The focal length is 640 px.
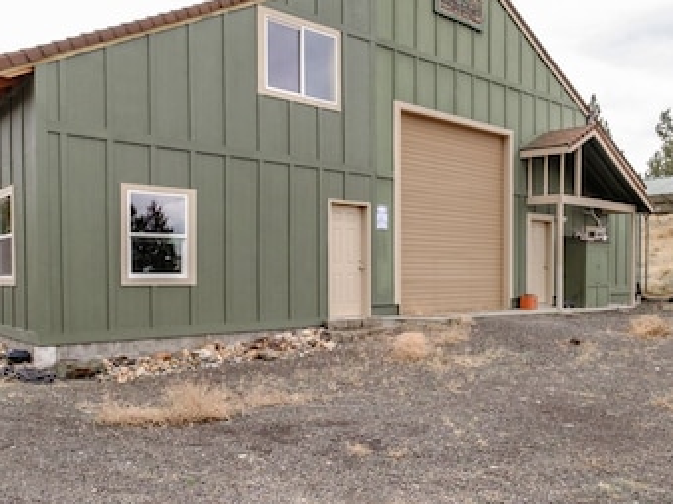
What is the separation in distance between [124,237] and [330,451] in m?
5.06

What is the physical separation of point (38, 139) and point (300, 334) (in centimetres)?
487

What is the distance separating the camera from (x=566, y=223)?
16122 millimetres

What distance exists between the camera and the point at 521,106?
1540cm

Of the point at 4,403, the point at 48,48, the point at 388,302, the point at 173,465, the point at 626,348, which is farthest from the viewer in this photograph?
the point at 388,302

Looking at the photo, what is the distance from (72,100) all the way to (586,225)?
12.8 metres

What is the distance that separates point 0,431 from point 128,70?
5.29m

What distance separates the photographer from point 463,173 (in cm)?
1409

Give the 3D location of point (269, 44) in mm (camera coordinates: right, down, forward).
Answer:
(-1088, -3330, 10537)

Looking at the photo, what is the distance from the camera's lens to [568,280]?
16.2 m

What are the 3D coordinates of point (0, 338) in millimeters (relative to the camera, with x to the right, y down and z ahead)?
(-5223, 1351, 9867)

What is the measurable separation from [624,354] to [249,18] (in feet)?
24.9

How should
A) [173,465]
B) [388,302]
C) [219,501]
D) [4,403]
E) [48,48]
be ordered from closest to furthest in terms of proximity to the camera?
[219,501] → [173,465] → [4,403] → [48,48] → [388,302]

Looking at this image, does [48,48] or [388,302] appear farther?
[388,302]

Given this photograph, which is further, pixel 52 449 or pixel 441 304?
pixel 441 304

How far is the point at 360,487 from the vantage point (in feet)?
13.4

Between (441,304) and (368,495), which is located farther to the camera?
(441,304)

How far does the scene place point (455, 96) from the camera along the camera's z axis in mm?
13733

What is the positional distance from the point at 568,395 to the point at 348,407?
7.89 feet

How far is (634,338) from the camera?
1063 cm

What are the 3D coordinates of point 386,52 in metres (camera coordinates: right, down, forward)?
(0.94, -3.77, 12.42)

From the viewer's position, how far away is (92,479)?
4.23 metres

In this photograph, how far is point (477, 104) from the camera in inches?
559
